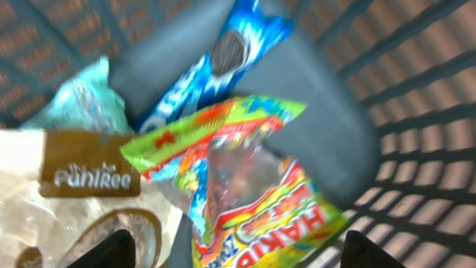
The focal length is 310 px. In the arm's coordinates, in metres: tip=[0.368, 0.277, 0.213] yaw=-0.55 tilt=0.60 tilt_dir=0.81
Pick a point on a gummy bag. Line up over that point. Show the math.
Gummy bag: at (247, 195)
Where the gripper would land: (205, 205)
Gap right in the picture ≈ 0.034 m
Gap up in the picture ≈ 0.006 m
Picture right, in the arm's axes = (cos(yaw), sin(yaw)) = (cos(-0.55), sin(-0.55)) = (0.853, -0.523)
Picture up, in the arm's axes = (-sin(yaw), cos(yaw)) = (0.523, 0.853)
Move = gap right · picture right + gap up · picture up = 0.034 · (0.853, -0.523) + 0.006 · (0.523, 0.853) = (0.032, -0.013) m
New position = tip + move = (0.368, 0.277) + (0.032, -0.013) = (0.400, 0.264) m
Distance to move = √(0.032² + (-0.013)²) = 0.035 m
Lined up before moving (within 0.02 m)? 0.035 ≥ 0.02, so no
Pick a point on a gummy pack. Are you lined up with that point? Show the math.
Gummy pack: at (253, 32)
Where the gripper would land: (205, 205)
Gap right in the picture ≈ 0.041 m
Gap up in the picture ≈ 0.151 m
Picture right, in the arm's axes = (cos(yaw), sin(yaw)) = (cos(-0.55), sin(-0.55)) = (0.853, -0.523)
Picture up, in the arm's axes = (-sin(yaw), cos(yaw)) = (0.523, 0.853)
Move = gap right · picture right + gap up · picture up = 0.041 · (0.853, -0.523) + 0.151 · (0.523, 0.853) = (0.114, 0.107) m
New position = tip + move = (0.368, 0.277) + (0.114, 0.107) = (0.482, 0.384) m
Distance to move = √(0.114² + 0.107²) = 0.156 m
Lined up (within 0.02 m)? 0.156 ≥ 0.02, so no
